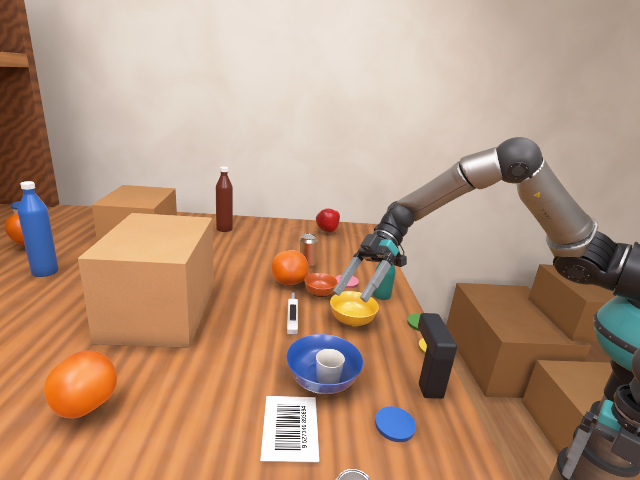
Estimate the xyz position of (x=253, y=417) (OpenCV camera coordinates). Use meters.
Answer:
(-0.138, 0.370, 0.824)

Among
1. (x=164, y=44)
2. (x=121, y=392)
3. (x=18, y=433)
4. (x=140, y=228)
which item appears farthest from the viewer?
(x=164, y=44)

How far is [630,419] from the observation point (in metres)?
0.528

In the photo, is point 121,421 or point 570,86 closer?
point 121,421

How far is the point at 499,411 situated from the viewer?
6.706ft

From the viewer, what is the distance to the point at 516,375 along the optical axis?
6.844 feet

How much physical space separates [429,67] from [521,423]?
6.187 ft

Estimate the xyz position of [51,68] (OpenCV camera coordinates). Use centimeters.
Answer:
(-135.8, -86.7, 200.1)

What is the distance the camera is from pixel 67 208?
1.845 metres

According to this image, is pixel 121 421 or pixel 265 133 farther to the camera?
pixel 265 133

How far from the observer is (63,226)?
165.0 centimetres

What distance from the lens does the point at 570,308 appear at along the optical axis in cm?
207.5

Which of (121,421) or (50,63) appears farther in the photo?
(50,63)

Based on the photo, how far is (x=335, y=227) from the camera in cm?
178.6

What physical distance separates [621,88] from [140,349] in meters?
2.677

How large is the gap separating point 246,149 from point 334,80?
0.604 meters

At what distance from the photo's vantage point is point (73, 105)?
207.3cm

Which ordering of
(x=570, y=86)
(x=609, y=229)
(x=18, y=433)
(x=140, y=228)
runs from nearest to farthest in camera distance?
(x=18, y=433) < (x=140, y=228) < (x=570, y=86) < (x=609, y=229)

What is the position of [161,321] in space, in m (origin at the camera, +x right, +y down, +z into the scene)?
(-0.390, 0.201, 0.973)

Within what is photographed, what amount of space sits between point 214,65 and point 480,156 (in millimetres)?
1683

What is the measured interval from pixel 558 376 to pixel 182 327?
1810mm

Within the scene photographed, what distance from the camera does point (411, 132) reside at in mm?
2221

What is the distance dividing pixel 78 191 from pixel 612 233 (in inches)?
128.64
